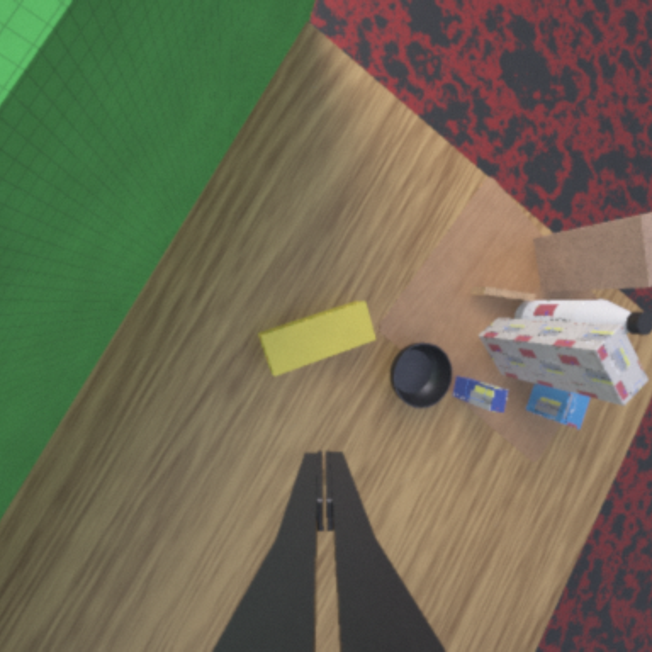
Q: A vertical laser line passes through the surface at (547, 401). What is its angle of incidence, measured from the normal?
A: Roughly 90°.
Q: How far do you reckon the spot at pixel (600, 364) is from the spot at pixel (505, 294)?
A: Roughly 172 mm.
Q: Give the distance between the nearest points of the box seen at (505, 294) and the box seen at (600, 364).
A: Roughly 32 mm.
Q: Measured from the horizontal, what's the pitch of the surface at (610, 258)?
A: Roughly 90°.
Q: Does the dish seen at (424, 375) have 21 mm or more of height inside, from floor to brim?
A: Yes.
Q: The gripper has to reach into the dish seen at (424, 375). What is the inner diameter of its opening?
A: Roughly 93 mm.
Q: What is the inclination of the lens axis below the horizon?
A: Roughly 73°.
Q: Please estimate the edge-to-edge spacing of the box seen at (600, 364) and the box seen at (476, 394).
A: Roughly 54 mm.
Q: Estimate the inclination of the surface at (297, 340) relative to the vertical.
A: Roughly 90°.
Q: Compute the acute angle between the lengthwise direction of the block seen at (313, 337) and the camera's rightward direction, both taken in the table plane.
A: Roughly 17°.
